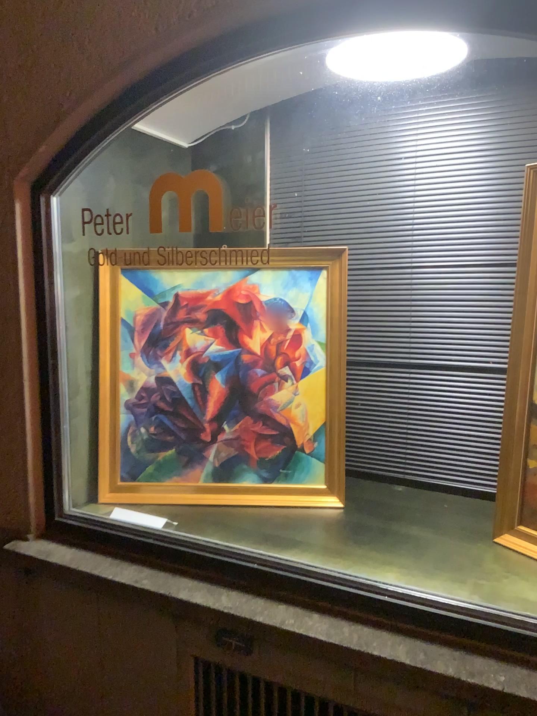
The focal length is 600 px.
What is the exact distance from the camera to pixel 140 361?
2.16 m

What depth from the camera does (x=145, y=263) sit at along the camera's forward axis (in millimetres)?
2008

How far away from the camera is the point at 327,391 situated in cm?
159

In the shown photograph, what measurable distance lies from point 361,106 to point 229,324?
0.89 metres

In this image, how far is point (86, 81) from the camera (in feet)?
5.42

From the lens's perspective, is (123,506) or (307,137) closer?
(123,506)

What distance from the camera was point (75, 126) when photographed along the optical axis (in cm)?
171

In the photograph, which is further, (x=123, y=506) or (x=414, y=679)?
(x=123, y=506)

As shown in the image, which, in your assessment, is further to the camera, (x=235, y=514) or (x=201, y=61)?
(x=235, y=514)

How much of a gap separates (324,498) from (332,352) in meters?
0.57

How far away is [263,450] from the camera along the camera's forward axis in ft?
7.03

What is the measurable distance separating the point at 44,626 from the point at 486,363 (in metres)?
1.62

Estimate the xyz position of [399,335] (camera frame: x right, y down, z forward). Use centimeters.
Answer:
(31, -3, 141)

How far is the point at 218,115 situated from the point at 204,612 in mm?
1792

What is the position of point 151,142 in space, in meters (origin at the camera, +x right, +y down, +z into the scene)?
(-0.46, -0.81, 2.34)

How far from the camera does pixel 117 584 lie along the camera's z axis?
1.73 metres

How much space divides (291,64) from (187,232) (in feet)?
2.18

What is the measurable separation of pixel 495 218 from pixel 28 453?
1.54 meters

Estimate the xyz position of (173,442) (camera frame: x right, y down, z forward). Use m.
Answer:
(-0.34, 0.33, 2.17)

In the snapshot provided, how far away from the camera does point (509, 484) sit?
4.36 ft

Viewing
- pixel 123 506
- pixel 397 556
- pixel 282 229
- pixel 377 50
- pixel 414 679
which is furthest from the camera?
pixel 282 229

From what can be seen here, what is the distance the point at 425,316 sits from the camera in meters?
1.38

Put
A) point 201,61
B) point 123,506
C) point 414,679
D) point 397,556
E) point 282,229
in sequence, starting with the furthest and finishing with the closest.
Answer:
point 282,229 > point 123,506 > point 397,556 > point 201,61 > point 414,679
